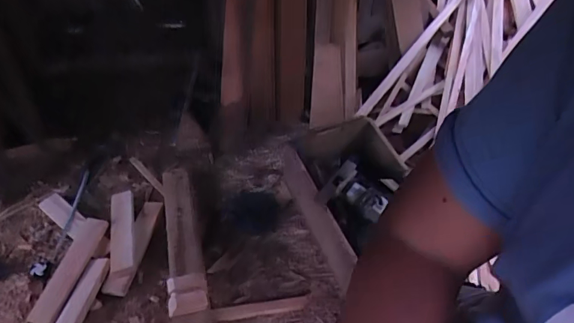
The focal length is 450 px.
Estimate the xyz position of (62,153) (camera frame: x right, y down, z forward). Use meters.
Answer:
(-1.003, -0.036, 1.962)

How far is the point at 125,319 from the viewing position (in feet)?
4.656

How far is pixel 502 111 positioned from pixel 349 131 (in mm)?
1251

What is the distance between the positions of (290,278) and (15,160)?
135.0 centimetres

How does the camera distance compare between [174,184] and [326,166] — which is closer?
[326,166]

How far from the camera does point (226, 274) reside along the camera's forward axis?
153.6 cm

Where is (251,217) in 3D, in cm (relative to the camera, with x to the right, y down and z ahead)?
(-13.5, 21.1, 167.5)

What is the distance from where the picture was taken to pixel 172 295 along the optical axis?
4.491 feet

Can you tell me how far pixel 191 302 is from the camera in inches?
53.42

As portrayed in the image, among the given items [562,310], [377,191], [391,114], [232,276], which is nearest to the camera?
[562,310]

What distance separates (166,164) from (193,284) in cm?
95.7

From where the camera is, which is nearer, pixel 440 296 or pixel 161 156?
pixel 440 296

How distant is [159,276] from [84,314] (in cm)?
25.6

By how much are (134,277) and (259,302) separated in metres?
0.433

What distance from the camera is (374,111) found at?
1830mm

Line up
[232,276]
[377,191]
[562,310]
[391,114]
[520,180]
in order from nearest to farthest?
[562,310] < [520,180] < [377,191] < [232,276] < [391,114]

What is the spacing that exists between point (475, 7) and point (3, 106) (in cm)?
200.5

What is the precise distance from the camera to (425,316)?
1.203 feet

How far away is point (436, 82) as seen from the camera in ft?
5.870

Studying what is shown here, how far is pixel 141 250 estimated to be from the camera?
4.996ft

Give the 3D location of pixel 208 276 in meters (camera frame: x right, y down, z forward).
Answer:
(-0.270, 0.396, 1.524)

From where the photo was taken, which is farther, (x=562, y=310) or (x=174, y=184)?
(x=174, y=184)

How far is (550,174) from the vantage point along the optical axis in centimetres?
27.4
